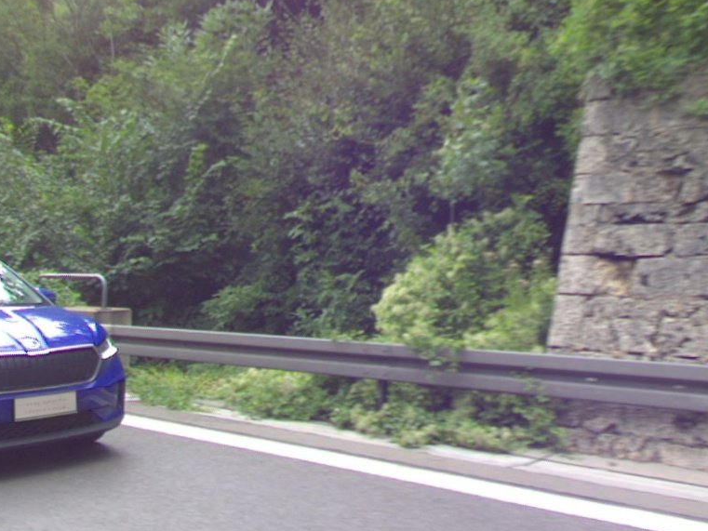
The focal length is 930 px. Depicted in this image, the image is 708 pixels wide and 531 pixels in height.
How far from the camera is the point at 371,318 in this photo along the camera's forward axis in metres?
12.2

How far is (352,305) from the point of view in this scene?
1248 cm

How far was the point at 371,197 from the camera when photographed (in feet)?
43.9

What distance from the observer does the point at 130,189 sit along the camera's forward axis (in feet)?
51.6

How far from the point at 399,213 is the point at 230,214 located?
5.16 metres

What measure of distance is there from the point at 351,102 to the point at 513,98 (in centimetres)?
380

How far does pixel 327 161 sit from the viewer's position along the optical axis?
1370 centimetres

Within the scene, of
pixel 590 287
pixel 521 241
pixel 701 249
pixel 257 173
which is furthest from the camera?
pixel 257 173

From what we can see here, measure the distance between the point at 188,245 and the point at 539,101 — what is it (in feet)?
20.5

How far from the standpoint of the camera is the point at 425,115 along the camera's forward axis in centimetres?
1226

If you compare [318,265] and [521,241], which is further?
[318,265]

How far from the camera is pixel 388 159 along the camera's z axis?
12351mm

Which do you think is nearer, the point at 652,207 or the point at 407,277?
the point at 652,207

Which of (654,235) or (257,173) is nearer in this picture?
(654,235)

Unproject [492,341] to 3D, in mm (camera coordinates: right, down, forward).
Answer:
(1291, 686, 8579)

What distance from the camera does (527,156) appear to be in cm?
1072

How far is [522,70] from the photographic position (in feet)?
35.2

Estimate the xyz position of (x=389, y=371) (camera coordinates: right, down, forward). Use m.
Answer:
(0.30, 0.87, 7.83)

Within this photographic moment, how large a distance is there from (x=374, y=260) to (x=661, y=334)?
676 centimetres

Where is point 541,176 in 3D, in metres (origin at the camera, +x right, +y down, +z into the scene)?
(2.19, -1.02, 10.73)

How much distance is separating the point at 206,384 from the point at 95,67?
65.2 ft

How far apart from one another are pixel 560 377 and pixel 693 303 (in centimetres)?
109

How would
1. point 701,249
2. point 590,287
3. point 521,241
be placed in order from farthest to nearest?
1. point 521,241
2. point 590,287
3. point 701,249
